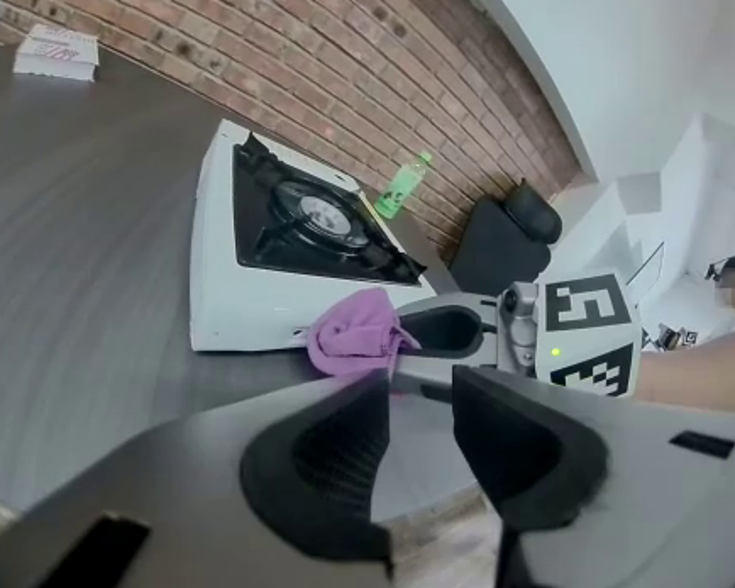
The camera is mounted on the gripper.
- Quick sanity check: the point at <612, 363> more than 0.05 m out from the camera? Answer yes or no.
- yes
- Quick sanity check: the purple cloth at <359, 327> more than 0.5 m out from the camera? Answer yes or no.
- no
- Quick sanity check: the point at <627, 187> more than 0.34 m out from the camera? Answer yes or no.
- yes
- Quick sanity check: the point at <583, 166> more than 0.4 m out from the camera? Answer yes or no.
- yes
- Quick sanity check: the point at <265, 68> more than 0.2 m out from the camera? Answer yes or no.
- yes
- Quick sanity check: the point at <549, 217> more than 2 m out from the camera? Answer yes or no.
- no
